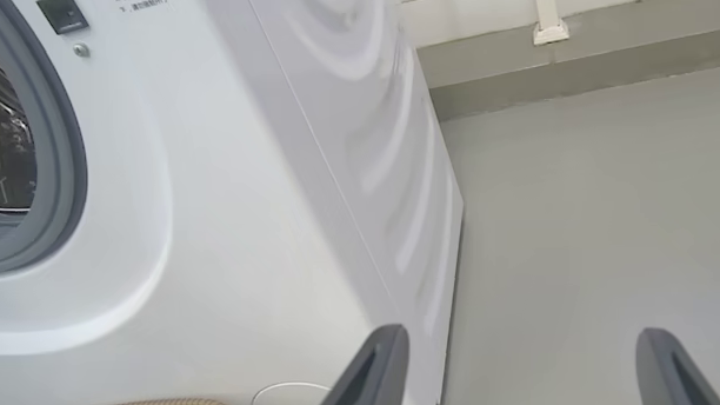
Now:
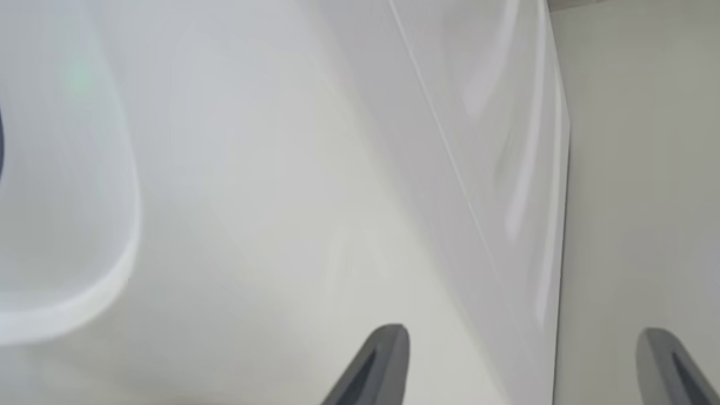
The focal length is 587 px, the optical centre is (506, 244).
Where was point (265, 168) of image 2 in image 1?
[244, 216]
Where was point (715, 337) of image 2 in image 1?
[554, 341]
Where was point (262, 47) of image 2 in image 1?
[247, 154]
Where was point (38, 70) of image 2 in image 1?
[118, 166]
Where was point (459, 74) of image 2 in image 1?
[357, 166]
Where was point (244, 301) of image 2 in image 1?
[223, 304]
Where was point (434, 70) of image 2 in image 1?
[340, 163]
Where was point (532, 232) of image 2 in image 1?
[420, 271]
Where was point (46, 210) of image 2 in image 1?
[100, 250]
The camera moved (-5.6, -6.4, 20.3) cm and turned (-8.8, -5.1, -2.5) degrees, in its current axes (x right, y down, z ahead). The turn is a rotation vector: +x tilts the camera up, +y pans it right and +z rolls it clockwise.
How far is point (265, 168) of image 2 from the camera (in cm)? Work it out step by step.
In image 1: (244, 216)
Lens distortion: small
Corrected for the turn = (244, 216) rotated by (8.8, 5.1, 2.5) degrees = (303, 117)
Parallax in y = 117 − 168 = -51 px
Pixels from centre = 117 − 244 = -127 px
Depth = (focal length × move down − pixels from centre × move ahead) / parallax = (587 × (-6.4) − (-127) × 20.3) / (-51) = (-3756.8 − (-2578.1)) / (-51) = -1178.7 / (-51) = 23.1 cm
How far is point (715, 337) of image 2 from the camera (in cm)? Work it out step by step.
In image 1: (554, 341)
Lens distortion: small
Corrected for the turn = (554, 341) rotated by (8.8, 5.1, 2.5) degrees = (604, 254)
Parallax in x = 604 − 715 = -111 px
Pixels from centre = 604 − 506 = 98 px
Depth = (focal length × move right − pixels from centre × move ahead) / parallax = (587 × (-5.6) − 98 × 20.3) / (-111) = (-3287.2 − 1989.4) / (-111) = -5276.6 / (-111) = 47.5 cm
